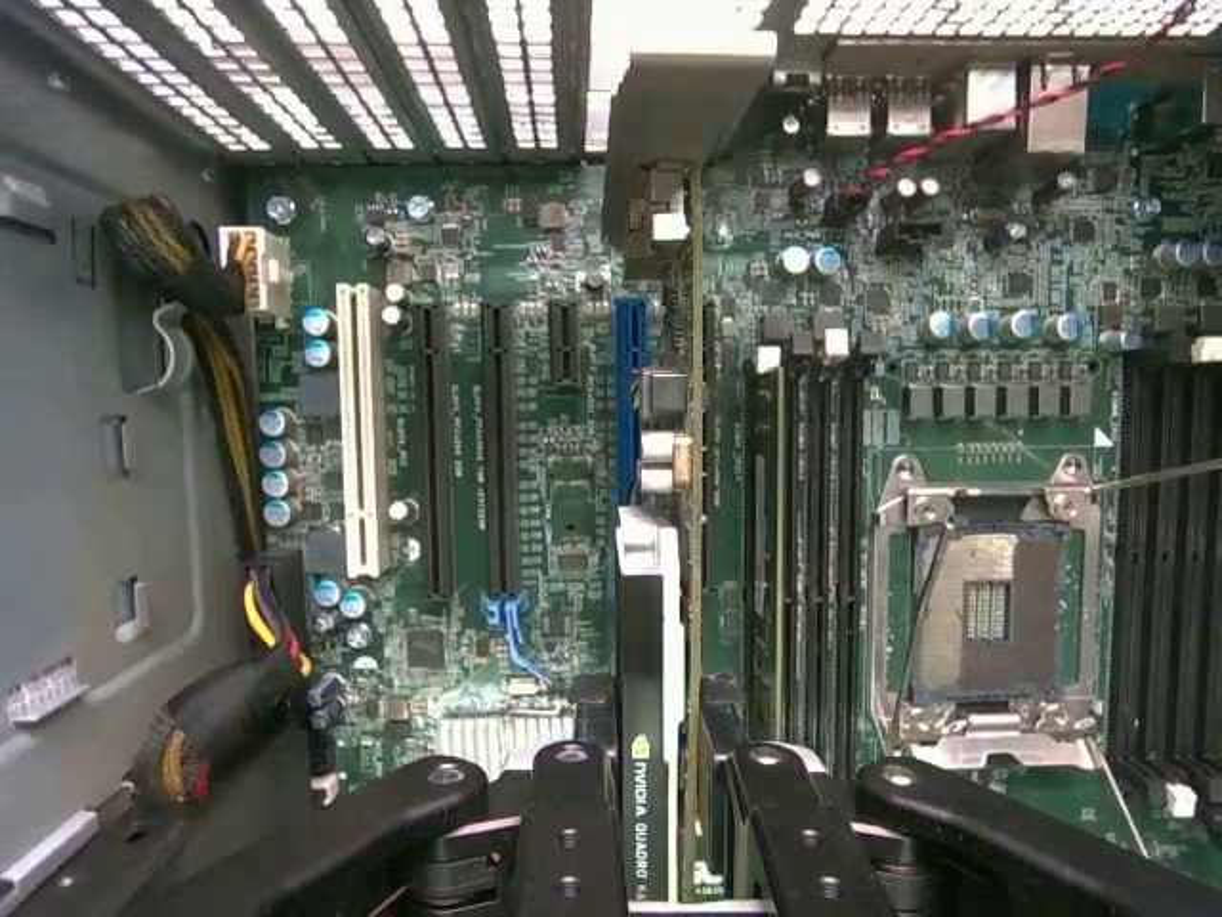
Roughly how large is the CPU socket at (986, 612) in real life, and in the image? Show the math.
Physical size ~ 8.8 cm
Endpoints: (986, 486), (986, 761)
Size in the image = 761 - 486 = 275 px
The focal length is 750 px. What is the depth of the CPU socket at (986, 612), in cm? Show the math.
Depth = focal length * physical size / size in the image = 750 * 8.8 / 275 = 24.0 cm
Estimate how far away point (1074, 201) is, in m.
0.238
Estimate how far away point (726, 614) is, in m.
0.243
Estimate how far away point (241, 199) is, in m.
0.227
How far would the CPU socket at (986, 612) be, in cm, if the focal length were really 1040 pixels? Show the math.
Depth = focal length * physical size / size in the image = 1040 * 8.8 / 275 = 33.3 cm
